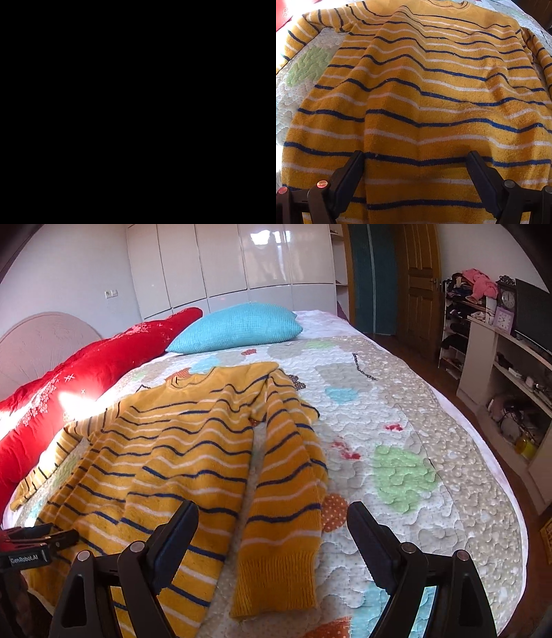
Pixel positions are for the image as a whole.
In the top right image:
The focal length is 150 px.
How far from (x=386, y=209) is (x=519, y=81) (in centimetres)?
23.8

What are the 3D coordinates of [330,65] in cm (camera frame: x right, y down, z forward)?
(-11.7, -6.5, 18.3)

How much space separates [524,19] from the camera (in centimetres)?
37.5

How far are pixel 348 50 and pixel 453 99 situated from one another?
0.166 meters

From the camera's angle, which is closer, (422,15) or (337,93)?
(337,93)

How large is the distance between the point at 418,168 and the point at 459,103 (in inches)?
3.42

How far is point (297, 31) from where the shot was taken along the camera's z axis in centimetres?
19.0

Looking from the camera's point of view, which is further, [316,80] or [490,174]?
[316,80]

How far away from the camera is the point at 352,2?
0.312 metres

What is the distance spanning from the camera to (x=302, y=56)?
0.196 metres

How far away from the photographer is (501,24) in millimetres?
258

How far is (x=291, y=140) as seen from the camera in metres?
0.108

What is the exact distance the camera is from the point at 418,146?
0.127 meters

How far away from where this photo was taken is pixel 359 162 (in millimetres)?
101

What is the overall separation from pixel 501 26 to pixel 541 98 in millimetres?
185

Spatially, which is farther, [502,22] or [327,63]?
[502,22]

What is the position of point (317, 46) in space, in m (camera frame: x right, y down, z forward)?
(-0.168, -0.113, 0.211)
